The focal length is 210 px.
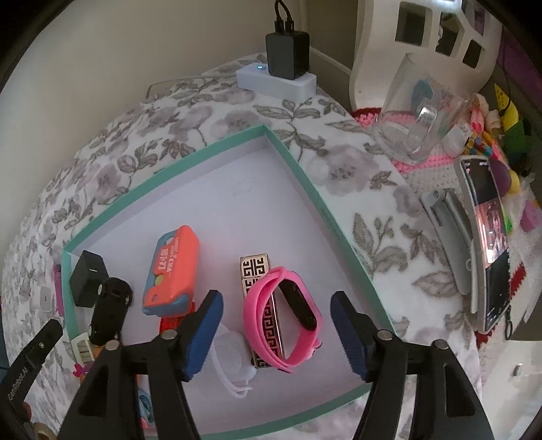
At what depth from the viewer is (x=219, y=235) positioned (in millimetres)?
174

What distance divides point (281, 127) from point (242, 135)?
62mm

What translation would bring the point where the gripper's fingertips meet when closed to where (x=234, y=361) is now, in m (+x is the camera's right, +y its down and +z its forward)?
(-0.030, 0.053, 0.002)

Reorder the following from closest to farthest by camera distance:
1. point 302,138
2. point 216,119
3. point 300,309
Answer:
point 300,309 < point 302,138 < point 216,119

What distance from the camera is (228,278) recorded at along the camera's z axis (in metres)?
0.161

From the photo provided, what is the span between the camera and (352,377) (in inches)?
4.90

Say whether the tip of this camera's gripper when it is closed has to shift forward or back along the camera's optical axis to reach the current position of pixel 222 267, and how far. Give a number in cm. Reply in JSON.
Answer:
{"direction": "forward", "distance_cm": 3.5}

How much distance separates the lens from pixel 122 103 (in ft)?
0.961

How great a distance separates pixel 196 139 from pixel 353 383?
29.7 centimetres

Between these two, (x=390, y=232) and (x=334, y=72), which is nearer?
(x=390, y=232)

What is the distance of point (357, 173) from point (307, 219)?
73 millimetres

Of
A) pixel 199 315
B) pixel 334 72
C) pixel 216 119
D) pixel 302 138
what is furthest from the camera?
pixel 334 72

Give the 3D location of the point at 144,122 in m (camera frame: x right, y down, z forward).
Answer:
(-0.222, -0.197, 0.261)

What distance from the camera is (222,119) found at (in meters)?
0.232

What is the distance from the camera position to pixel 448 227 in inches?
6.19

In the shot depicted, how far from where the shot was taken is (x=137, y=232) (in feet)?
0.605

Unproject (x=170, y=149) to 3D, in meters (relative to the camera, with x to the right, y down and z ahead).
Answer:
(-0.132, -0.113, 0.223)

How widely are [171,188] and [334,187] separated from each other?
16.2 cm

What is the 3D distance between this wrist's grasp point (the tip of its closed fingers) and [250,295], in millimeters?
24

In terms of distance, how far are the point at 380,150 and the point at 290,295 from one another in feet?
0.604

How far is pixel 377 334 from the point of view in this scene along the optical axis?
0.067m

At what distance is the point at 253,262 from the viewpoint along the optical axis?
0.146m

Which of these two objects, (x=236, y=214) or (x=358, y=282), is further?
(x=236, y=214)

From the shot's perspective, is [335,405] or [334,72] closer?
[335,405]

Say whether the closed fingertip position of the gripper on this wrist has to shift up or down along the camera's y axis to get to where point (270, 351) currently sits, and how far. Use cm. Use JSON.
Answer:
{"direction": "down", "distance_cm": 2.6}

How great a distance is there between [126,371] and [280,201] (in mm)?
164

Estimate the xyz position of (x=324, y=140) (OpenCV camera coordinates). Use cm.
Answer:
(5.3, -10.6, 20.3)
